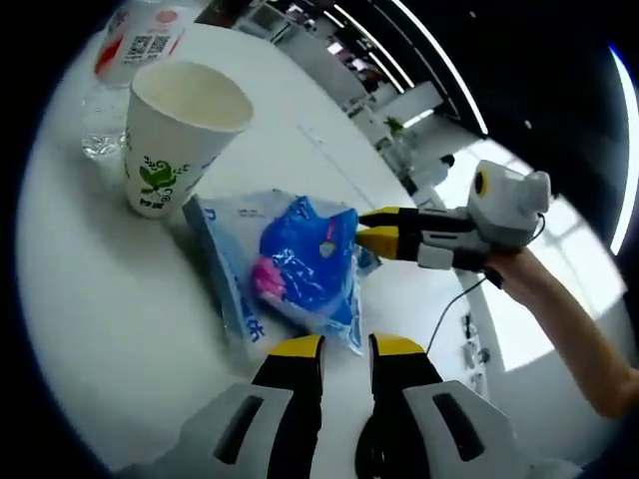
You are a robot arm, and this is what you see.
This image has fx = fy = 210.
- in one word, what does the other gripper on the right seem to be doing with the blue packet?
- grasping
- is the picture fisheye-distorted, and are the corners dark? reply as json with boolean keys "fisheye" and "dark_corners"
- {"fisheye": true, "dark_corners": true}
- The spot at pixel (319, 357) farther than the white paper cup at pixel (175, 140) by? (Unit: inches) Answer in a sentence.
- The spot at pixel (319, 357) is farther by 1.1 inches.
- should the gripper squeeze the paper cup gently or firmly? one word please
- gently
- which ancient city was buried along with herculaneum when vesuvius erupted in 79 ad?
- pompeii
